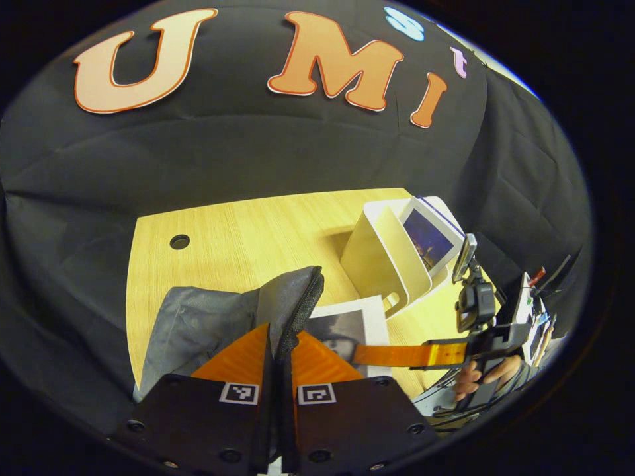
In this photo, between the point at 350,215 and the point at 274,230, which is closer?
the point at 274,230

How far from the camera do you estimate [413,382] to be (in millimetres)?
359

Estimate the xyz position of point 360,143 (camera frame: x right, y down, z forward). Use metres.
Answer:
(0.159, -0.360, 0.645)

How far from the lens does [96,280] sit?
16.62 inches

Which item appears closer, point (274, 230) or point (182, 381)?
point (182, 381)

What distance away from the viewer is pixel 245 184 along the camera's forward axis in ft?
1.97

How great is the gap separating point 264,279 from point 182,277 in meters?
0.20

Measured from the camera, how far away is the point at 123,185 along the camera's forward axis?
371mm

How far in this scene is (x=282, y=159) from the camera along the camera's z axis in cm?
57.9

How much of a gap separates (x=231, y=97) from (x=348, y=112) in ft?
1.07

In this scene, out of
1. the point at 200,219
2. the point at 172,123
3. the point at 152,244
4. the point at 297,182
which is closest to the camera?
the point at 172,123

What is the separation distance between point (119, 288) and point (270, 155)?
721mm

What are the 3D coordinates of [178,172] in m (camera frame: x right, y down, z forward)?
(-0.356, -0.203, 0.445)

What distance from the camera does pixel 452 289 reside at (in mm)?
605

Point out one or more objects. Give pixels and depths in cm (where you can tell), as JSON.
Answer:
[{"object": "wooden table", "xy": [236, 231], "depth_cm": 56.7}, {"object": "cream bookshelf", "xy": [381, 258], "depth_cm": 41.9}, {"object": "white book", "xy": [348, 324]}, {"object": "grey schoolbag", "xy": [203, 324], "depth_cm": 31.8}]

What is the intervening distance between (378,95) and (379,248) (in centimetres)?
49.9

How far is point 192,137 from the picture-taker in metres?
0.38

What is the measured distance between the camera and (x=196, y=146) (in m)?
0.41
